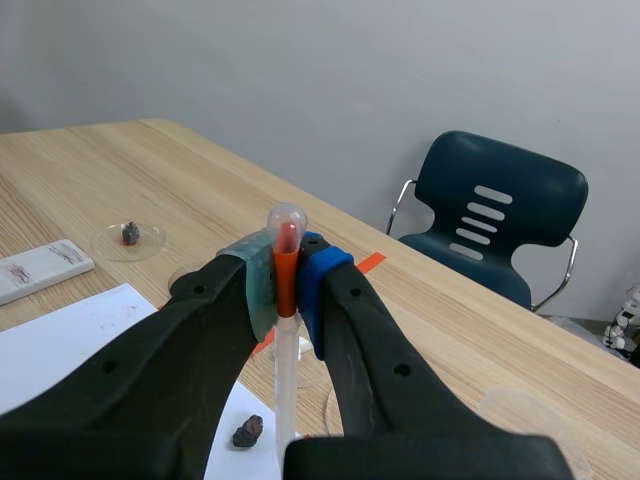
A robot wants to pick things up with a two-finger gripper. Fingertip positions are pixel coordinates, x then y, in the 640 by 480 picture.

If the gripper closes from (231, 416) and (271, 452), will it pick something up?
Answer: Yes

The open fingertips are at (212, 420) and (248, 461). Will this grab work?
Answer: No

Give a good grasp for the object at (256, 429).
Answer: [[234, 420], [264, 453]]

